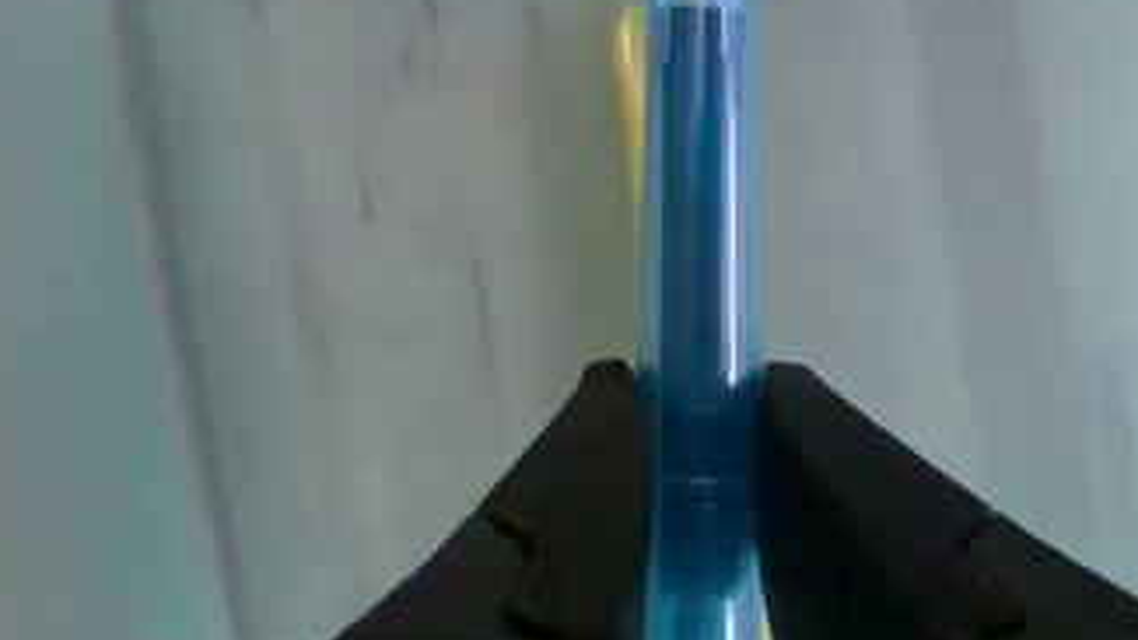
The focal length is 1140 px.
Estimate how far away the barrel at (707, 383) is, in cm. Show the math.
Real size ≈ 1.0 cm
Endpoints: (643, 382), (759, 384)
Apparent size = √((759 − 643)² + (384 − 382)²) = 116 px
Distance from the camera = focal length × real size / apparent size = 1140 × 1.0 / 116 = 9.8 cm
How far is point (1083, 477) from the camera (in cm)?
16.0
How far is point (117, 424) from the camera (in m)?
0.148
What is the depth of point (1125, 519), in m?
0.160
